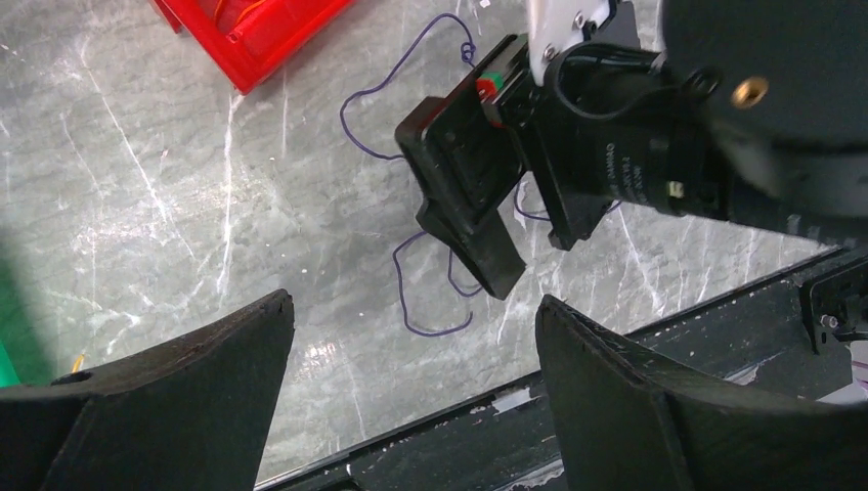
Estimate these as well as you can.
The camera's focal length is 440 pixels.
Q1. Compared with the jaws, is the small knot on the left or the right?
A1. To center on the small knot, the arm must translate right.

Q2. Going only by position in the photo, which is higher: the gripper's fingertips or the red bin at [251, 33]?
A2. In the photo, the red bin at [251, 33] appears higher than the gripper's fingertips.

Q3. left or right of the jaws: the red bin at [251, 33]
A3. Relative to the gripper, the red bin is on the left.

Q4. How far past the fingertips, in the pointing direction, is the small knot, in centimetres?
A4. Ignoring sideways offset, the small knot is ahead of the fingertips along the gripper's pointing direction by 20.2 centimetres.

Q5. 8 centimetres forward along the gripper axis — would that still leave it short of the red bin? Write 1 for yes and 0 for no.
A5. 1

